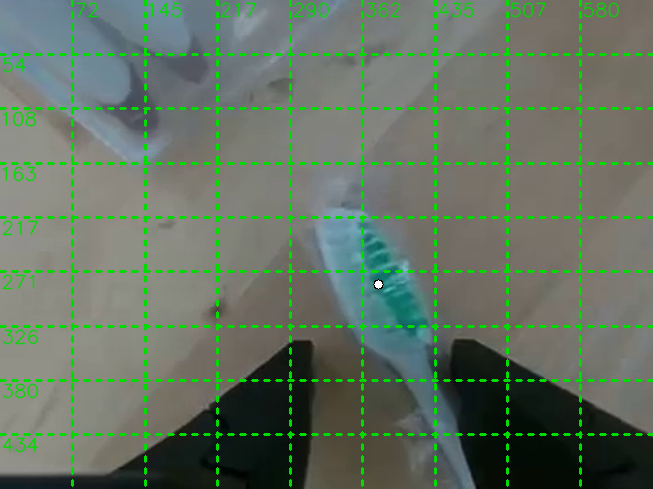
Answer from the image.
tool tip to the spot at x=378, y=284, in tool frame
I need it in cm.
Travel 0.1 centimetres to the left, 1.6 centimetres up and 0.1 centimetres forward.

